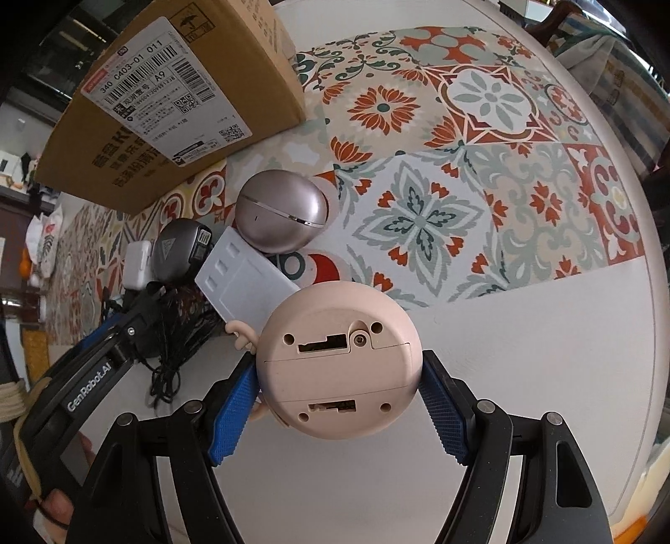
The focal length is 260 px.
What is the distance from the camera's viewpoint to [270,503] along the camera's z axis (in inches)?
5.78

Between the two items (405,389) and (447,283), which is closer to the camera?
(405,389)

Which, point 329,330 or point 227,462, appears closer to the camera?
point 329,330

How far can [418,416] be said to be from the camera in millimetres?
131

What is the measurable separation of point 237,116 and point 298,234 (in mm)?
108

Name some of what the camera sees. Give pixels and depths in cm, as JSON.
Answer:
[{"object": "round peach-pink plastic toy", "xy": [339, 360], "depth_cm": 9.4}]

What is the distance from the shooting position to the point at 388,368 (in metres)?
0.09

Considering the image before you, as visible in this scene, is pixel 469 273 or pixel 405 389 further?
pixel 469 273

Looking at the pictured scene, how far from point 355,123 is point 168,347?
0.22 m

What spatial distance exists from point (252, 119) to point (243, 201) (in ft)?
0.23

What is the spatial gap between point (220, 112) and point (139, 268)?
140 mm

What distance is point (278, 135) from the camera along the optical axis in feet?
0.59

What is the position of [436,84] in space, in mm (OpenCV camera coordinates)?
(79, -165, 149)

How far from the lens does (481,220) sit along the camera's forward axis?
0.436 feet

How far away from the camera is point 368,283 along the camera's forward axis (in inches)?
5.79

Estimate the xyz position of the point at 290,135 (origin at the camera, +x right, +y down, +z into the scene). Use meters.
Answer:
(-0.038, -0.120, 0.176)

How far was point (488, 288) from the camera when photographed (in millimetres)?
129

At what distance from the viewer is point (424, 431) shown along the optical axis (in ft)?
0.42
